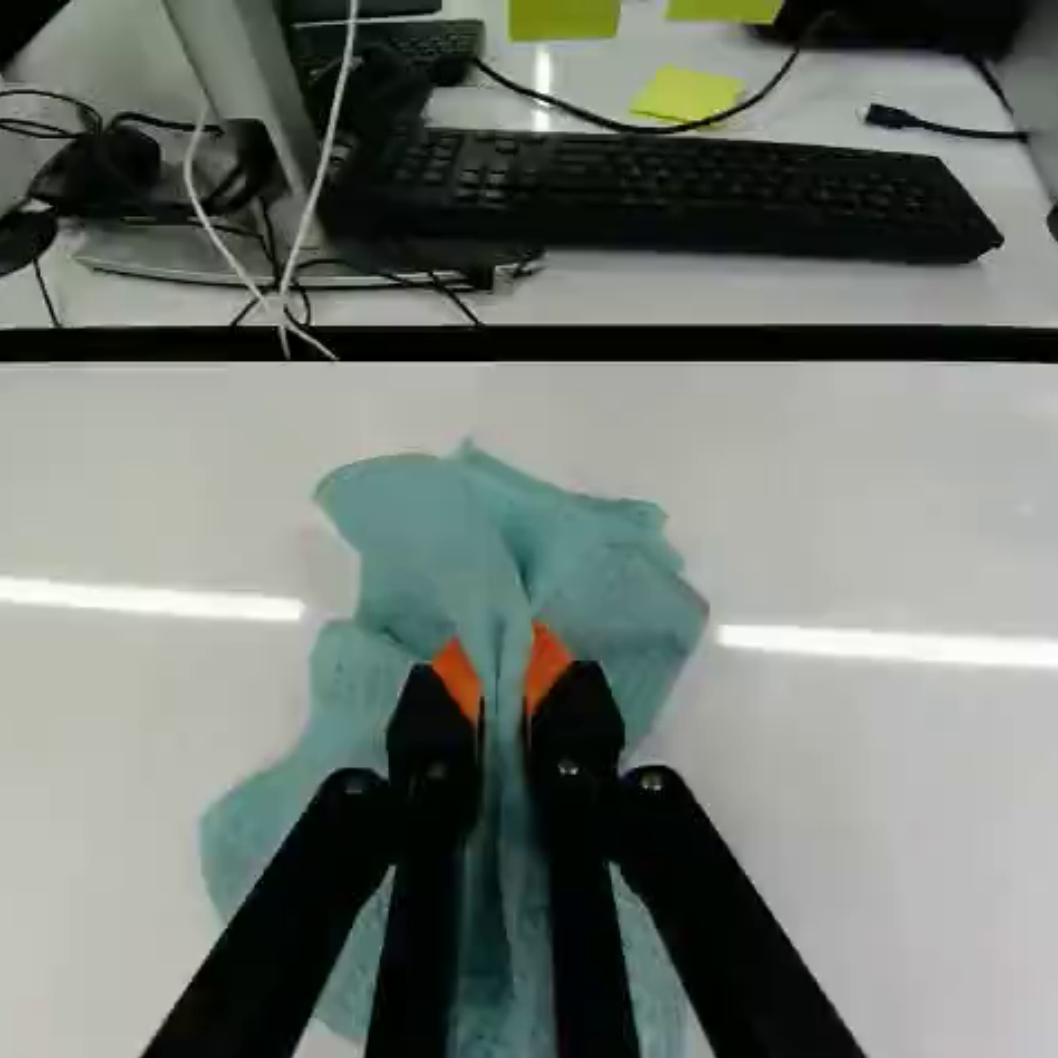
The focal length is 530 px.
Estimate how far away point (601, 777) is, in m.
0.111
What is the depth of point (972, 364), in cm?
31.5
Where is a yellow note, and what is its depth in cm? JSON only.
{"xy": [684, 94], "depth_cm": 46.3}
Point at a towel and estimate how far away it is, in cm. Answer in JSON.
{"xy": [474, 547], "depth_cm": 16.4}
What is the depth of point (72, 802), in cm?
22.4
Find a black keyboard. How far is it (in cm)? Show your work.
Location: (704, 195)
Endpoints: (341, 177), (978, 208)
Size in the image = √((978 - 341)² + (208 - 177)²) = 638 px
True size ≈ 42.9 cm
Depth = focal length · true size / size in the image = 530 · 42.9 / 638 = 35.6 cm
